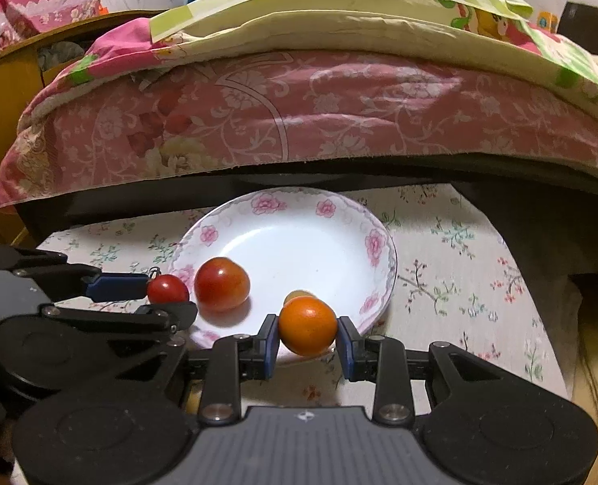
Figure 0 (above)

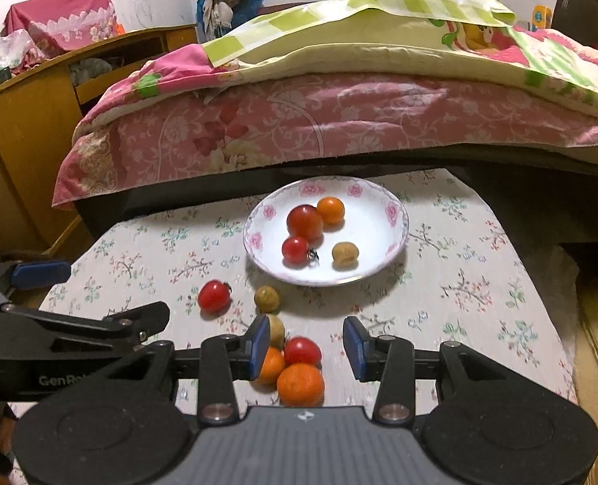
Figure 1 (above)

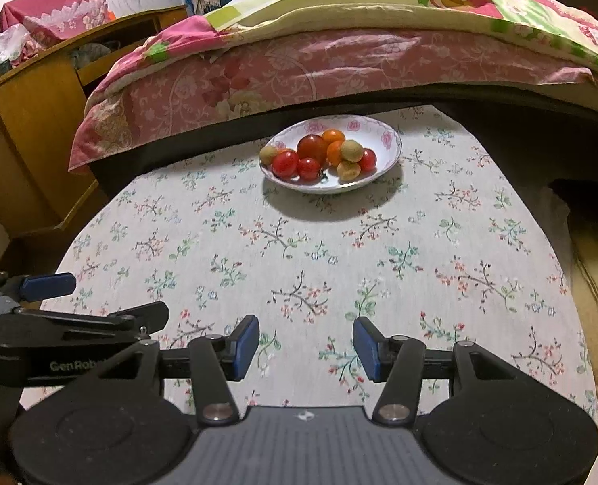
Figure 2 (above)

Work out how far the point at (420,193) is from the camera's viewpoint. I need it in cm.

33 centimetres from the camera.

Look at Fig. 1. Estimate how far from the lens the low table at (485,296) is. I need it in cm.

It's roughly 26 centimetres from the lens.

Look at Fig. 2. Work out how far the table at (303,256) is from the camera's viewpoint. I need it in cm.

The camera is 30 centimetres from the table at (303,256).

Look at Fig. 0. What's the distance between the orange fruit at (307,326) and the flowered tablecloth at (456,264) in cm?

Around 18 centimetres, point to point.

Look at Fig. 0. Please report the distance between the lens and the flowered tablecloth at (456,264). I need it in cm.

Its depth is about 25 centimetres.

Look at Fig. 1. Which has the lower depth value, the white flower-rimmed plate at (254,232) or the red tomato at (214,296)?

The red tomato is closer to the camera.

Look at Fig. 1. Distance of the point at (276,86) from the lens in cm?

The point at (276,86) sits about 36 centimetres away.

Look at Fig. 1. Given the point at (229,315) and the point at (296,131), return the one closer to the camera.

The point at (229,315) is nearer the lens.

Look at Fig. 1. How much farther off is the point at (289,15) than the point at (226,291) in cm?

Close to 5 centimetres.

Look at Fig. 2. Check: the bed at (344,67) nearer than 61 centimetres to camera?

Yes

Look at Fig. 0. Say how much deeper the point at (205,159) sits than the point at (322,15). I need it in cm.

7 centimetres farther.

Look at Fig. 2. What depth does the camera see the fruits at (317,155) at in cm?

38 centimetres from the camera.

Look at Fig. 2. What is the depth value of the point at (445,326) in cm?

Close to 22 centimetres.

